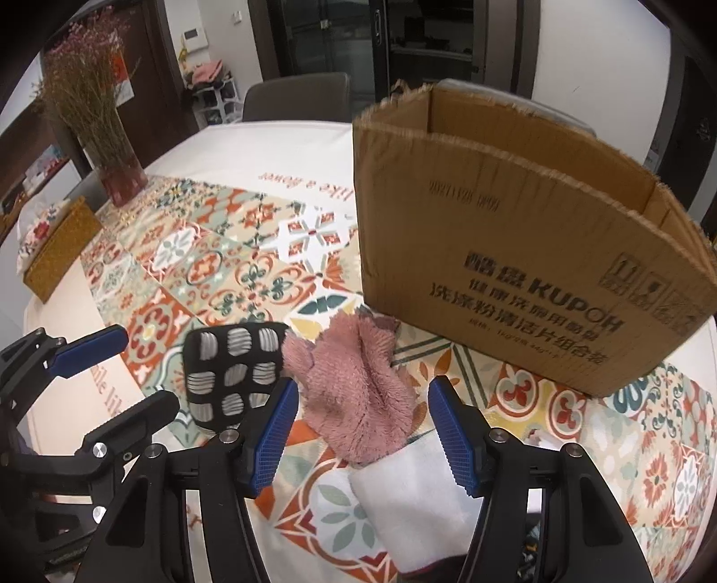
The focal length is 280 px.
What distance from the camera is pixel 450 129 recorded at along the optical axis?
0.199 metres

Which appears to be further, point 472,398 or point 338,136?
point 338,136

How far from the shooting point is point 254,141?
498 mm

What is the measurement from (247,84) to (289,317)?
200.6 centimetres

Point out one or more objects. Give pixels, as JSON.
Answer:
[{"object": "woven yellow box", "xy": [58, 250]}]

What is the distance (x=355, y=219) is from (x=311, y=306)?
0.405ft

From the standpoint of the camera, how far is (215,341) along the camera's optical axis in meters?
0.140

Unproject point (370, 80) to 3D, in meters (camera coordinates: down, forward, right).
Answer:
(-1.257, 1.132, 0.040)

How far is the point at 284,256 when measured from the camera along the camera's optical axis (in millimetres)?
276

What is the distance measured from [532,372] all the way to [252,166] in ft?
1.657

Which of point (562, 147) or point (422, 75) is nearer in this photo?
point (562, 147)

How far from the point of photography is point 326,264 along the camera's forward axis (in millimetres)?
265

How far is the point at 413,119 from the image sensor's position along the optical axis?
16.7 centimetres

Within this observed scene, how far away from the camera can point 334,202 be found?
1.067ft

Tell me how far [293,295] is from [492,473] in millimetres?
218

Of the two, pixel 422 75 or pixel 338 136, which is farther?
pixel 422 75

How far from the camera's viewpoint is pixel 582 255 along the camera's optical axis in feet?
0.307

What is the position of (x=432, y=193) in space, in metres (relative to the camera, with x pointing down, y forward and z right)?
(-0.052, 0.115, 0.032)
